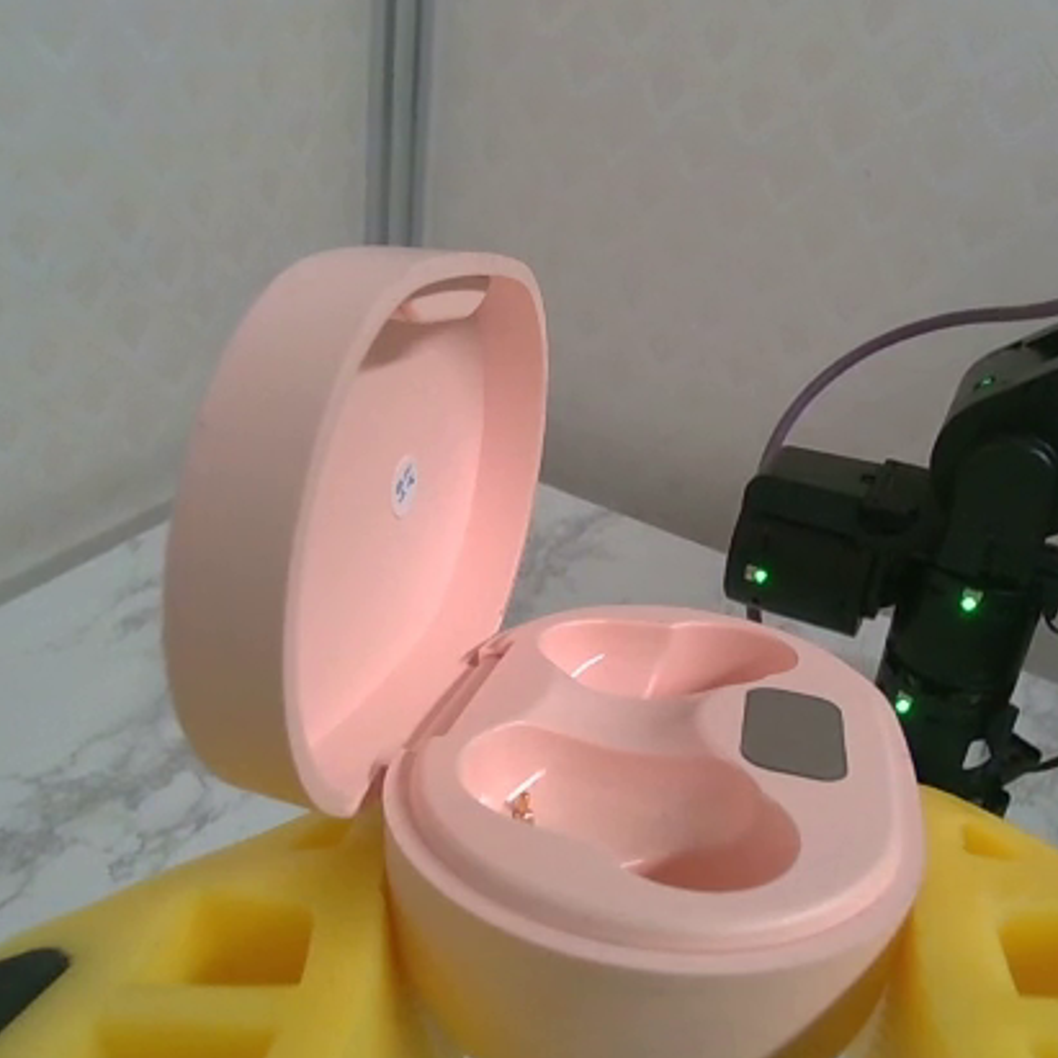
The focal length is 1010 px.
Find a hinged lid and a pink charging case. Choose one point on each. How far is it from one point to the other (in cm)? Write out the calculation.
Hinged lid: pixel (353, 505), depth ≈ 8.9 cm
Pink charging case: pixel (652, 809), depth ≈ 7.7 cm
Difference in the image plane ≈ 3.5 cm
Depth difference = 8.9 − 7.7 = 1.2 cm
Straight-line distance = √(difference in the image plane² + depth difference²) = √(3.5² + 1.2²) = 3.7 cm
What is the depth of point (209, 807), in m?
0.487
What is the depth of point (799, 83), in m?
0.674
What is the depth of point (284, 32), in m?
0.670
